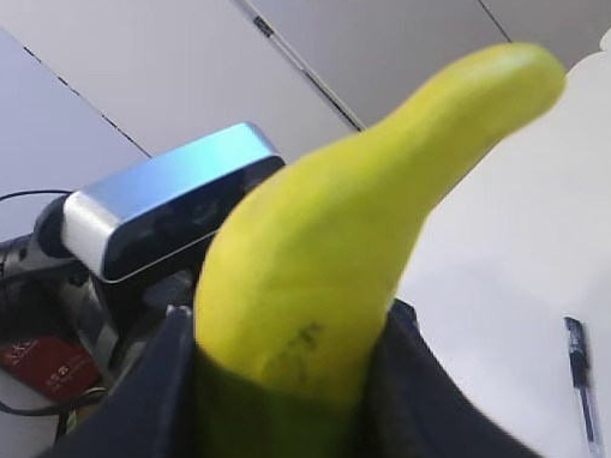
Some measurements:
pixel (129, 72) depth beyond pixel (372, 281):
98.8 centimetres.
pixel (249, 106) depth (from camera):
112.9 centimetres.
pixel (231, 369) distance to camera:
8.8 centimetres.
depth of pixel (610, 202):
59.1 centimetres.
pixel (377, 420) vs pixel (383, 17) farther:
Pixel (383, 17).
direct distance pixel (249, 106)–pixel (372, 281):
107.6 centimetres.
